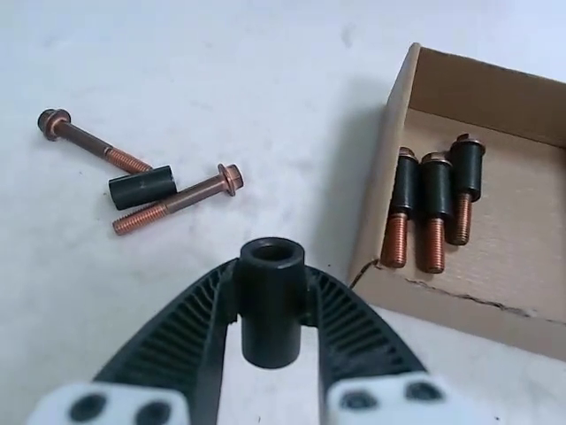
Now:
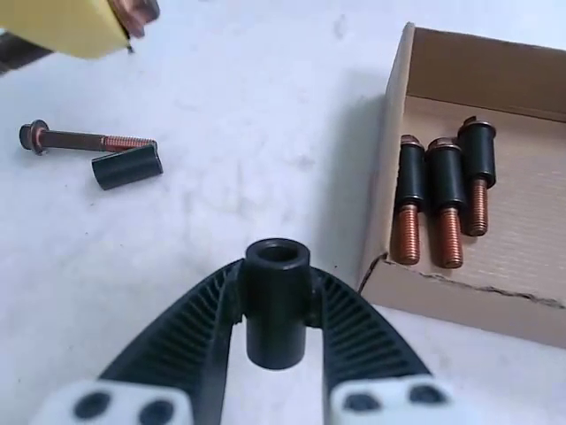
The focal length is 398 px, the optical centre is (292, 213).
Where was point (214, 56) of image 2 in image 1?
[224, 54]
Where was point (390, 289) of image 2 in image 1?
[377, 291]
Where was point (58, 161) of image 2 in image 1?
[71, 147]
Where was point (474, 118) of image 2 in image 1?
[467, 135]
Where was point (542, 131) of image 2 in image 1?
[527, 151]
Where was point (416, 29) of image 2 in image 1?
[421, 49]
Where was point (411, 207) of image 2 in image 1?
[402, 215]
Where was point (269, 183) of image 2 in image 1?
[271, 183]
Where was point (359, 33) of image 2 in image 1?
[364, 42]
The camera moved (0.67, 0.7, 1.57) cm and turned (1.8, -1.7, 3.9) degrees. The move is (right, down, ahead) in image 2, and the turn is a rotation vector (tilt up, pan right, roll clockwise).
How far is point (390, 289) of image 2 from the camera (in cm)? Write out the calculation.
Same point in image 1: (377, 291)
Lens distortion: small
With the camera's turn undone = (377, 291) rotated by (-1.8, 1.7, -3.9) degrees = (396, 298)
Disparity in y = 298 - 289 = 9 px, too small to triangulate
Depth by eye: about 17.2 cm
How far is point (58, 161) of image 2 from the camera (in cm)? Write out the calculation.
Same point in image 1: (71, 147)
Lens distortion: small
With the camera's turn undone = (71, 147) rotated by (-1.8, 1.7, -3.9) degrees = (84, 175)
Disparity in x = 84 - 58 = 26 px
Pixels from centre = 84 - 292 = -208 px
Depth = (focal length * move right - pixels from centre * move ahead) / disparity = (398 * 0.67 - (-208) * 1.57) / 26 = (266.66 - (-326.56)) / 26 = 593.22 / 26 = 22.8 cm
